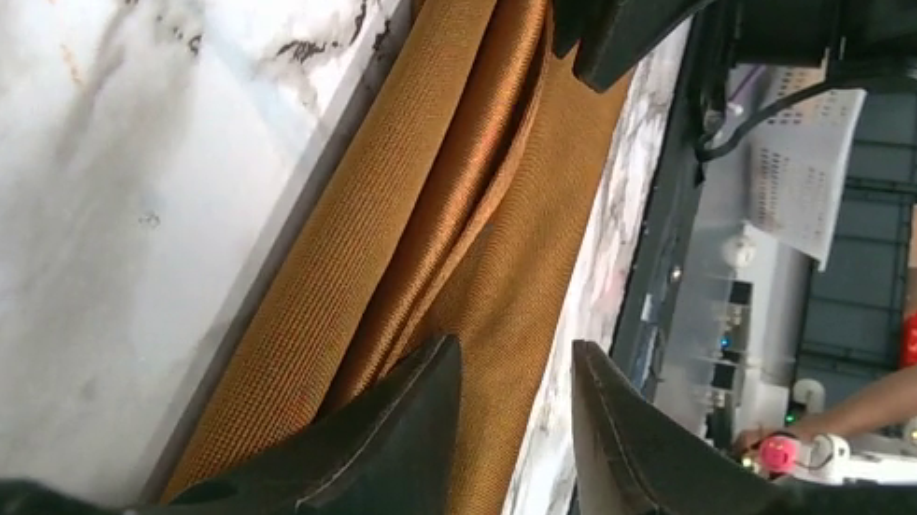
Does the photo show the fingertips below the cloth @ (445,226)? Yes.
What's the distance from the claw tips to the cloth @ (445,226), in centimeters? 3.2 cm in a straight line.
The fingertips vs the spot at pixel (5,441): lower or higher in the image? In the image, the fingertips appear higher than the spot at pixel (5,441).
